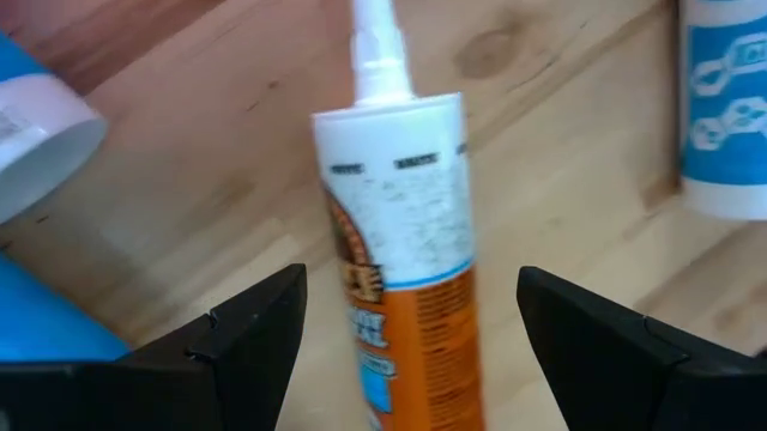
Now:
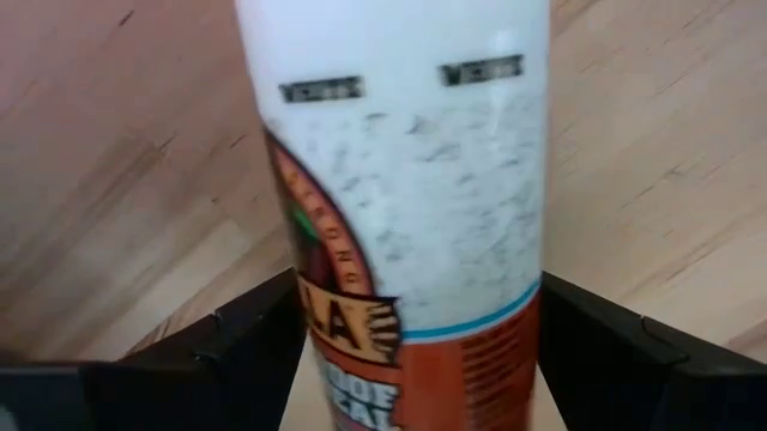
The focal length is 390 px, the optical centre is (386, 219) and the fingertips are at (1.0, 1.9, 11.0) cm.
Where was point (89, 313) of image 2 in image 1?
[174, 295]
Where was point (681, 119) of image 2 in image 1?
[555, 189]
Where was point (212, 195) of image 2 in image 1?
[280, 218]
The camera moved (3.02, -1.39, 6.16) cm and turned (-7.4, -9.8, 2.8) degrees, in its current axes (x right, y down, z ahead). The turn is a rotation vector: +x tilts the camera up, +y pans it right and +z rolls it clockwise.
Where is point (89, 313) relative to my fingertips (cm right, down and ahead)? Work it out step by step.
Match in image 1: (174, 295)
Lens distortion: small
Corrected for the turn = (174, 295) rotated by (7.4, 9.8, -2.8) degrees = (259, 248)
Disparity in x = 259 - 89 = 170 px
Pixels from centre = 259 - 386 = -127 px
Depth = (focal length * move right - pixels from centre * move ahead) / disparity = (390 * 3.02 - (-127) * 6.16) / 170 = (1177.8 - (-782.32)) / 170 = 1960.12 / 170 = 11.5 cm
Right of the camera = (x - centre x) * depth / focal length = (89 - 386) * 11.5 / 390 = -8.8 cm
Down from the camera = (y - centre y) * depth / focal length = (313 - 219) * 11.5 / 390 = 2.8 cm
Offset = (right, down, depth) - fingertips = (-8.8, 2.8, 11.5) - (1.0, 1.9, 11.0) = (-9.8, 0.9, 0.5) cm
Is that point where the fingertips would close? no
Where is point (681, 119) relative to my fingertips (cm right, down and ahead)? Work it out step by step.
Match in image 1: (555, 189)
Lens distortion: small, but the shift is too small to rely on once the turn is undone
Depth by eye ≈ 10.8 cm
Right of the camera = (x - centre x) * depth / focal length = (681 - 386) * 10.8 / 390 = 8.2 cm
Down from the camera = (y - centre y) * depth / focal length = (119 - 219) * 10.8 / 390 = -2.8 cm
Offset = (right, down, depth) - fingertips = (8.2, -2.8, 10.8) - (1.0, 1.9, 11.0) = (7.2, -4.7, -0.2) cm
Is that point where the fingertips would close? no
